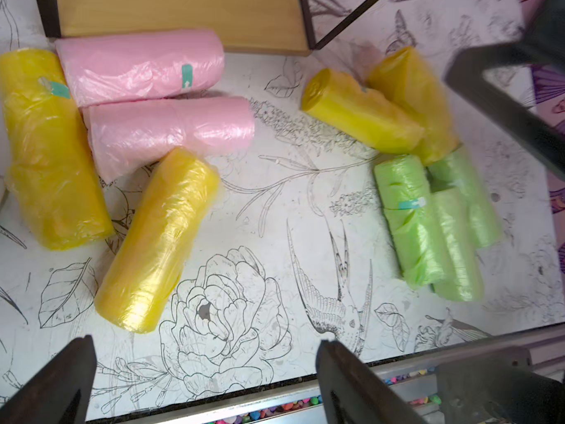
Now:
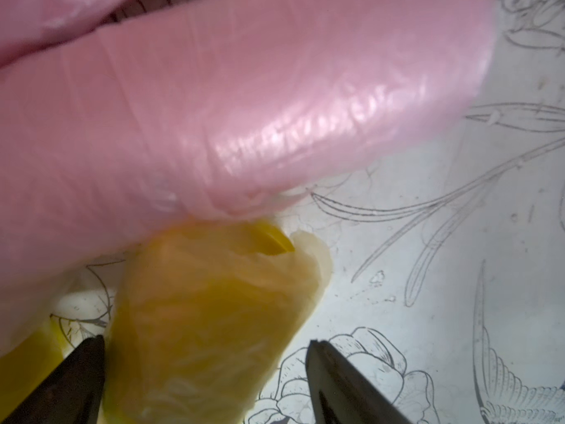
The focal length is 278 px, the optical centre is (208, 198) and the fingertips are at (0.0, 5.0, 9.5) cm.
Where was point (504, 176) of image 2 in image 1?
[285, 183]
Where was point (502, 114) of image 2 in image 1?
[279, 160]
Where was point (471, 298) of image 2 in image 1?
[286, 238]
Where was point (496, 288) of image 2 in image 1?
[295, 234]
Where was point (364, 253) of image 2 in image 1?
[239, 207]
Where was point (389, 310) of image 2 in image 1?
[253, 238]
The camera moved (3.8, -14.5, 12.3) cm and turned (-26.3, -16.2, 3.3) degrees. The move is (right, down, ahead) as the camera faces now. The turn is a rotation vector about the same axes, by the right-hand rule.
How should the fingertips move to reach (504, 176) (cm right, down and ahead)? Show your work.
In image 1: (285, 183)
Lens distortion: small
Corrected for the turn = (285, 183) rotated by (26.3, 16.2, -3.3) degrees = (397, 18)
Disparity in y = 18 − 176 = -158 px
Pixels from centre = 18 − 198 = -180 px
Depth = (focal length × move down − pixels from centre × move ahead) / disparity = (278 × (-14.5) − (-180) × 12.3) / (-158) = (-4031 − (-2214)) / (-158) = -1817 / (-158) = 11.5 cm
Right of the camera = (x − centre x) × depth / focal length = (504 − 208) × 11.5 / 278 = 12.2 cm
Down from the camera = (y − centre y) × depth / focal length = (176 − 198) × 11.5 / 278 = -0.9 cm
Offset = (right, down, depth) − fingertips = (12.2, -0.9, 11.5) − (0.0, 5.0, 9.5) = (12.2, -5.9, 2.0) cm
Would the fingertips close on that exact spot? no
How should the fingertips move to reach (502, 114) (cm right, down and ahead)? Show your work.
In image 1: (279, 160)
Lens distortion: small
Corrected for the turn = (279, 160) rotated by (26.3, 16.2, -3.3) degrees = (393, -18)
Disparity in y = -18 − 114 = -132 px
Pixels from centre = -18 − 198 = -216 px
Depth = (focal length × move down − pixels from centre × move ahead) / disparity = (278 × (-14.5) − (-216) × 12.3) / (-132) = (-4031 − (-2656.8)) / (-132) = -1374.2 / (-132) = 10.4 cm
Right of the camera ≈ 11.1 cm
Down from the camera ≈ -2.9 cm
Offset = (right, down, depth) − fingertips = (11.1, -2.9, 10.4) − (0.0, 5.0, 9.5) = (11.1, -7.9, 0.9) cm
Would the fingertips close on that exact spot? no
